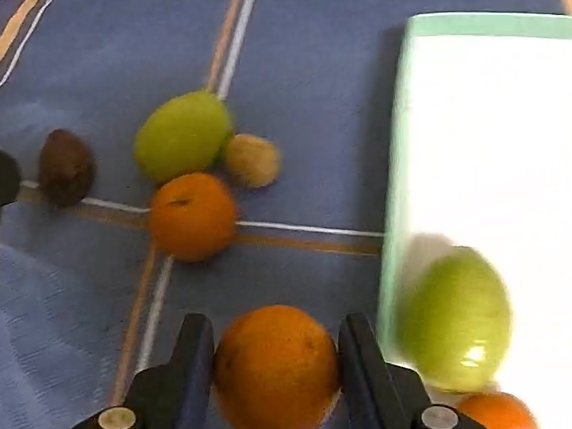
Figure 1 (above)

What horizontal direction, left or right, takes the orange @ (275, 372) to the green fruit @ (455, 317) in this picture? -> right
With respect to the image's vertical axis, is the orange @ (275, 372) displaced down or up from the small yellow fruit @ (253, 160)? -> down
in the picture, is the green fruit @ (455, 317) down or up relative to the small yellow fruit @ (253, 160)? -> down
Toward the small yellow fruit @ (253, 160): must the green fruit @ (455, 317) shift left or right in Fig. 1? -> left
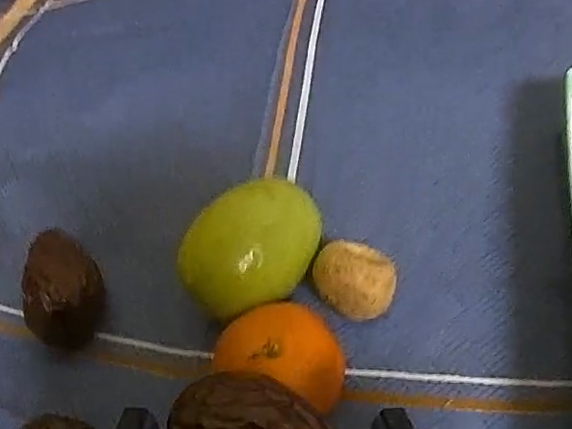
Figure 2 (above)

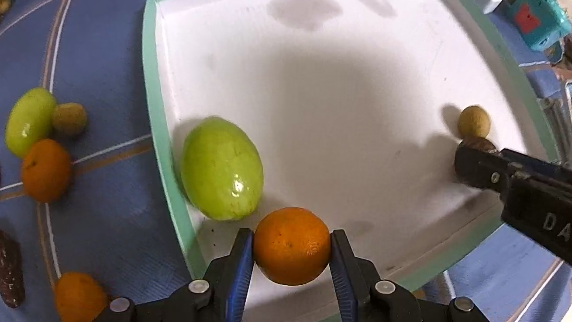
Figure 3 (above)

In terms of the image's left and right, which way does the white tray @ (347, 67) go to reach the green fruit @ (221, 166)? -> left
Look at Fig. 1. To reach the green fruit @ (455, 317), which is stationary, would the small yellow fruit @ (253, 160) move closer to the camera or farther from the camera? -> closer
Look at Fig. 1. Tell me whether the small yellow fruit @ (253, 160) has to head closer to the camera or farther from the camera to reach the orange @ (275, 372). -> closer
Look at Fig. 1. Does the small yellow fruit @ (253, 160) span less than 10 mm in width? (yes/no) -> No
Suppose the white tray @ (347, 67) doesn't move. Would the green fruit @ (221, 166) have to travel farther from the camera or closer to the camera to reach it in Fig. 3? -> farther
